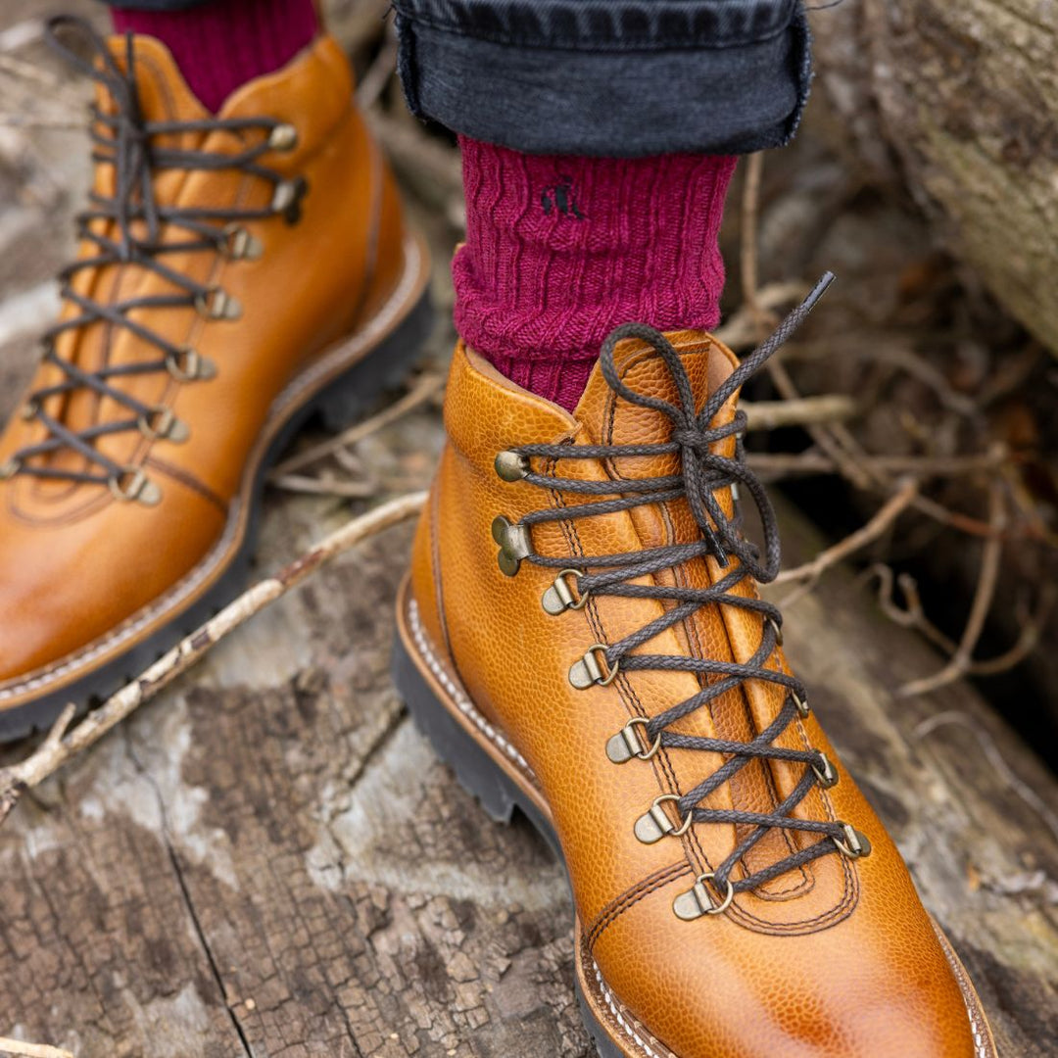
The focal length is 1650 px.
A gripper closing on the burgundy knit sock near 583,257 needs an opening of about nine centimetres.
